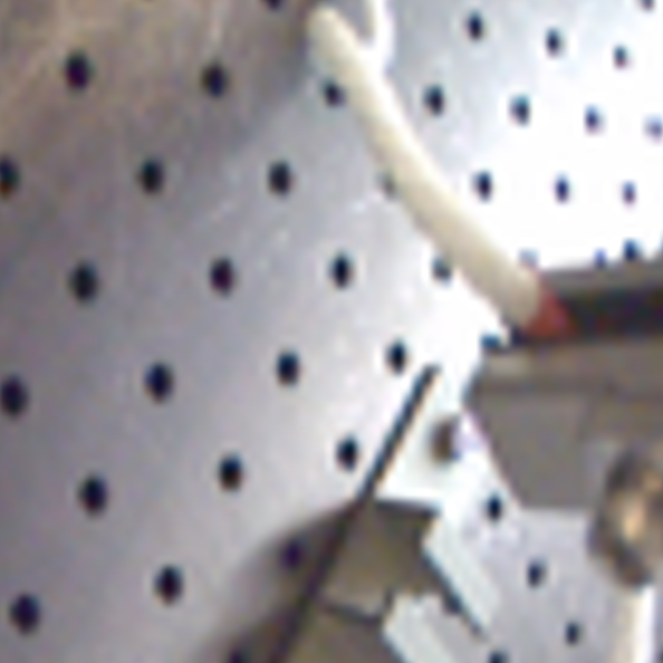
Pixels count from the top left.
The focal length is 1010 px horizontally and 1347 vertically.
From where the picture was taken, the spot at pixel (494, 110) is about 0.292 m away.
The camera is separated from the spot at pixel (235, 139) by 0.239 m.
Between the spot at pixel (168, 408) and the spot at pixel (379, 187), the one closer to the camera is the spot at pixel (168, 408).
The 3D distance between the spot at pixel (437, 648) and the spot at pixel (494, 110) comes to 0.121 m.
